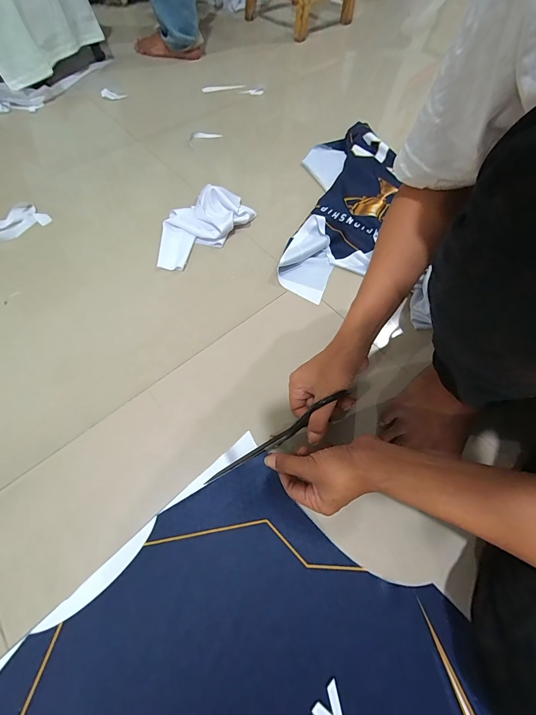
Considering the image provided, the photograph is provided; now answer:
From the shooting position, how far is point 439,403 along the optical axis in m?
0.460

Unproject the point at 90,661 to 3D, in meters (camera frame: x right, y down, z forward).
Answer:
(-0.190, 0.317, 0.355)

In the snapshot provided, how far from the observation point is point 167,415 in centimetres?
47.1

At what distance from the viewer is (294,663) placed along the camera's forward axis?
372 millimetres

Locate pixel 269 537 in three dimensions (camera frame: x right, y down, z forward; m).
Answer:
(0.000, 0.222, 0.419)

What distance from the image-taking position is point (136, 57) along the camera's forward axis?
0.915 meters

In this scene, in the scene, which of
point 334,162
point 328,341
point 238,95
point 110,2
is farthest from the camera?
point 110,2

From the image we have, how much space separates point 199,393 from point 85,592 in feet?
0.862

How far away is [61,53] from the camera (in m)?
0.750

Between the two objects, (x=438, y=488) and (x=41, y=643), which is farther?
(x=41, y=643)

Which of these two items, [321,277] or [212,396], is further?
[321,277]

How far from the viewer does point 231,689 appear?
360 mm

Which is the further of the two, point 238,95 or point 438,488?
point 238,95

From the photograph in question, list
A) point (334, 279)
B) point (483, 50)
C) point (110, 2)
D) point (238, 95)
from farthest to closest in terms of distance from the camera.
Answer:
1. point (110, 2)
2. point (238, 95)
3. point (334, 279)
4. point (483, 50)

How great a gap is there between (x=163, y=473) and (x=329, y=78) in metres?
1.678

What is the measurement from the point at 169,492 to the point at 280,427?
6.83 inches

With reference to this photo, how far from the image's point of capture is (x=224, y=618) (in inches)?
15.17

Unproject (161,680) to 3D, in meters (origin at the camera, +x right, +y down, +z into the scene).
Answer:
(-0.112, 0.333, 0.356)

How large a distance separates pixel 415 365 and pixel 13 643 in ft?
2.025

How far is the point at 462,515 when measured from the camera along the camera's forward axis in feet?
0.988

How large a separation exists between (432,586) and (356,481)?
0.179 metres

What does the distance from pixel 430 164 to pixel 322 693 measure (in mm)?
569

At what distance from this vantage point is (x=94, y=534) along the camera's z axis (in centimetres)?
39.7
